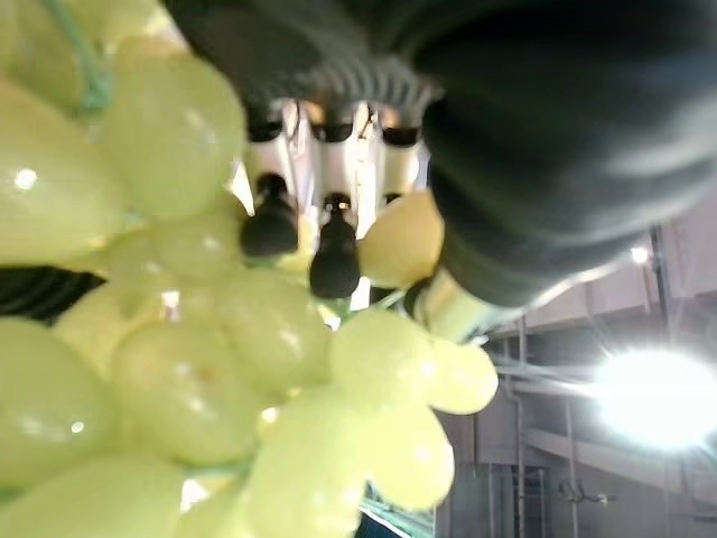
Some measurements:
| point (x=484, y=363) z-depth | 11.9 centimeters |
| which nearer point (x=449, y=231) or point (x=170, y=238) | point (x=449, y=231) |
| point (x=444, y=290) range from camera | 8.7 centimeters |
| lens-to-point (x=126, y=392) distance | 8.7 centimeters |
